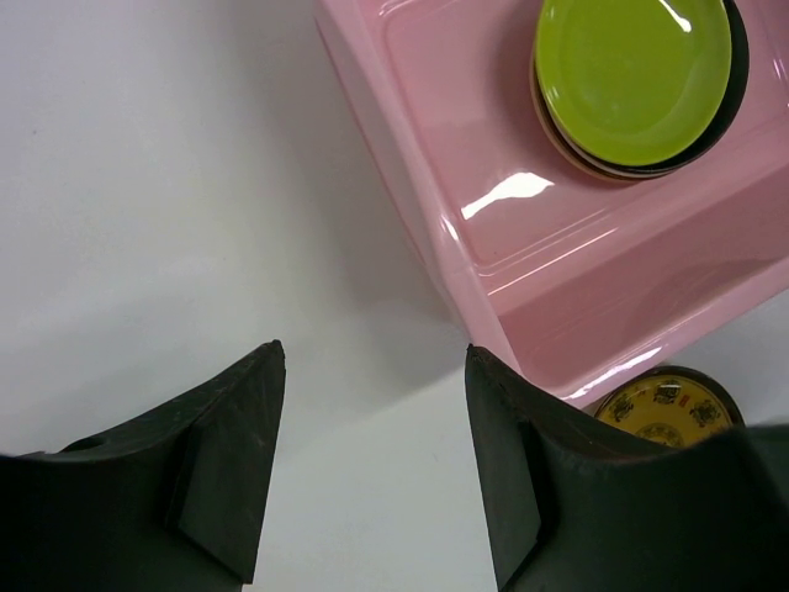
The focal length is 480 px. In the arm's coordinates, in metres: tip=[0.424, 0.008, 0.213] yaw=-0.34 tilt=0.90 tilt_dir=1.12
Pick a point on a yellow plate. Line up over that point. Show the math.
Yellow plate: pixel (672, 406)
Where the gripper would land: (351, 328)
Gap right in the picture ≈ 0.257 m
Gap up in the picture ≈ -0.068 m
Picture right, in the arm's axes = (cos(yaw), sin(yaw)) = (cos(-0.34), sin(-0.34)) = (0.943, -0.333)
Picture up, in the arm's axes = (-sin(yaw), cos(yaw)) = (0.333, 0.943)
Move = gap right * picture right + gap up * picture up = 0.257 * (0.943, -0.333) + (-0.068) * (0.333, 0.943) = (0.220, -0.150) m
Goal = tip + move = (0.424, 0.008) + (0.220, -0.150) = (0.644, -0.142) m
Length of the move = sqrt(0.220^2 + (-0.150)^2) = 0.266 m
Lined up before the move (within 0.02 m)? 0.266 >= 0.02, so no
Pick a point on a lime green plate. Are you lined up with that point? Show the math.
Lime green plate: pixel (634, 70)
Where the gripper would land: (351, 328)
Gap right in the picture ≈ 0.200 m
Gap up in the picture ≈ 0.181 m
Picture right, in the arm's axes = (cos(yaw), sin(yaw)) = (cos(-0.34), sin(-0.34)) = (0.943, -0.333)
Picture up, in the arm's axes = (-sin(yaw), cos(yaw)) = (0.333, 0.943)
Move = gap right * picture right + gap up * picture up = 0.200 * (0.943, -0.333) + 0.181 * (0.333, 0.943) = (0.249, 0.104) m
Goal = tip + move = (0.424, 0.008) + (0.249, 0.104) = (0.673, 0.112) m
Length of the move = sqrt(0.249^2 + 0.104^2) = 0.270 m
Lined up (within 0.02 m)? 0.270 >= 0.02, so no
